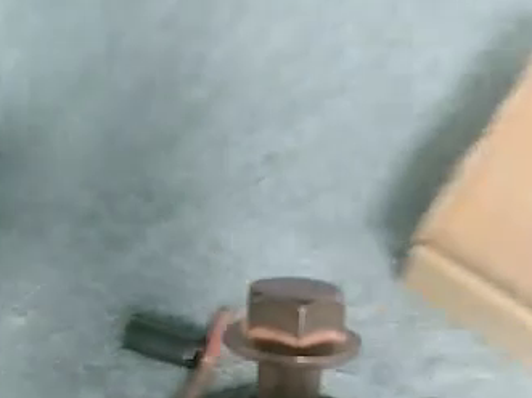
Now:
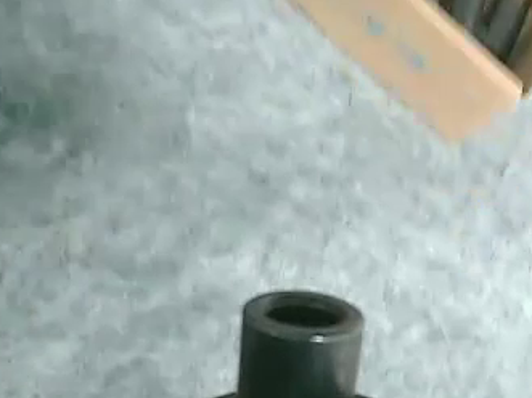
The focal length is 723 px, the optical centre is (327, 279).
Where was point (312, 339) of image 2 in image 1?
moved
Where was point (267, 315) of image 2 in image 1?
on the gripper
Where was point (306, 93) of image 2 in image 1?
out of view
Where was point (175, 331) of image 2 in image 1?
out of view
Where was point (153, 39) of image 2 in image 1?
out of view
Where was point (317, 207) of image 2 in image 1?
out of view
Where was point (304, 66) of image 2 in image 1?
out of view
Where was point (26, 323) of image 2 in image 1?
out of view
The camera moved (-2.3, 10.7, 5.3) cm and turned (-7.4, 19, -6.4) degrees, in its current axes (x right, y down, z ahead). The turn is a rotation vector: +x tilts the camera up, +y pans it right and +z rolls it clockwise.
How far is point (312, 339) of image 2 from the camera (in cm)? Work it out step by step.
In image 1: it moved, so can't triangulate
Depth ≈ 10.7 cm
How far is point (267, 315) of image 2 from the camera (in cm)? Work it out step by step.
In image 1: it moves with the camera, so can't triangulate
Depth ≈ 11.6 cm
